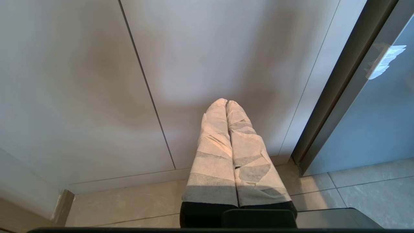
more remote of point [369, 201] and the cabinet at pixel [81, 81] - Point [369, 201].
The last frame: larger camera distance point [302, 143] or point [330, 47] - Point [302, 143].
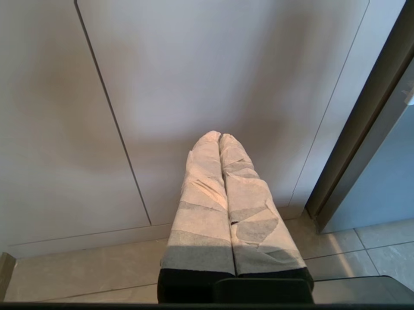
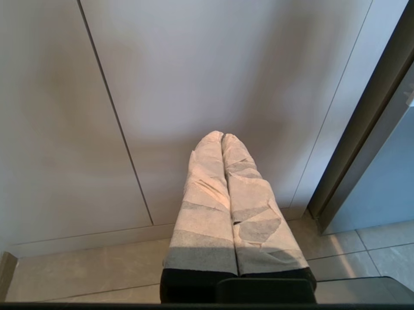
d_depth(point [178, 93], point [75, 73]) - 3.0 inches.
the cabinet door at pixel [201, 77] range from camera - 19.7 inches.
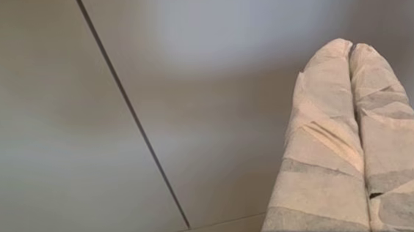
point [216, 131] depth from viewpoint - 26.6 inches.
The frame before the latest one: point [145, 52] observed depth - 17.4 inches.
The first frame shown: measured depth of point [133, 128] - 25.7 inches.
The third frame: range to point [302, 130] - 26.4 inches.
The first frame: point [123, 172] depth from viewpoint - 33.8 inches.
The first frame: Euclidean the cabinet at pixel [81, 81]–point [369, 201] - 46.2 inches.
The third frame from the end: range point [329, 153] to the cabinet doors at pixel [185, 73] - 19.0 inches.
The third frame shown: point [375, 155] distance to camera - 26.1 inches.
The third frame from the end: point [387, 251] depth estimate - 38.7 inches.
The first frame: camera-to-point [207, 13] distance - 16.6 inches.
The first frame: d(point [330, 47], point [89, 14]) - 21.8 inches.
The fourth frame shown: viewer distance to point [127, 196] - 30.5 inches.
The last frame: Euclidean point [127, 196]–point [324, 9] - 16.8 inches.
